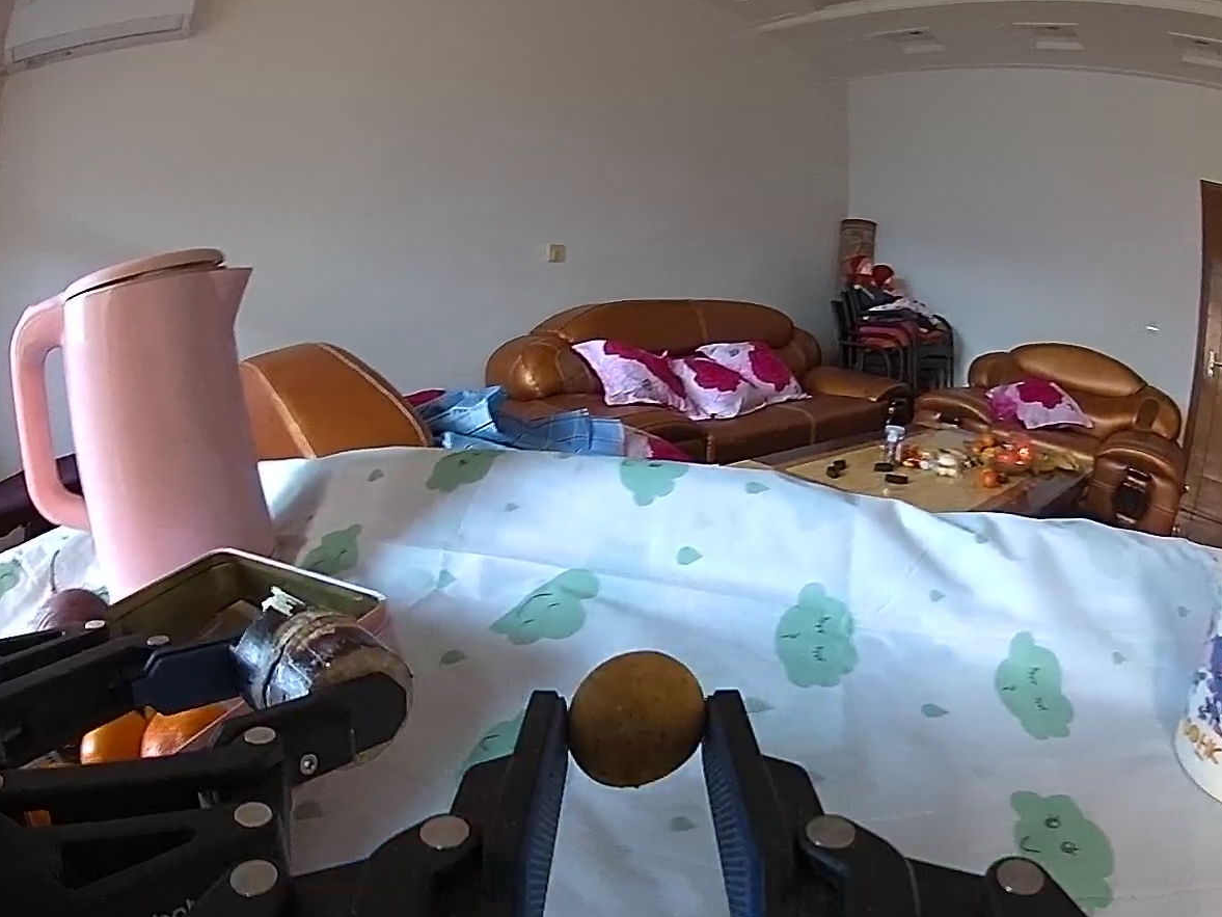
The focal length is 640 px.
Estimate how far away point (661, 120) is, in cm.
288.0
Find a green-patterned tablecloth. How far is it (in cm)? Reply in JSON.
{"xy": [831, 559], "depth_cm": 34.0}
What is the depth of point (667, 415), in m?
2.28
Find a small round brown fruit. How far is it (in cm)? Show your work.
Position in the image: (639, 732)
Edge pixels: (606, 660), (665, 777)
Span in the image = sqrt((665 - 606)^2 + (777 - 660)^2) = 131 px
Actual span: about 2.4 cm
Depth = focal length * actual span / span in the image = 640 * 2.4 / 131 = 11.7 cm
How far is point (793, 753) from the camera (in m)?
0.24
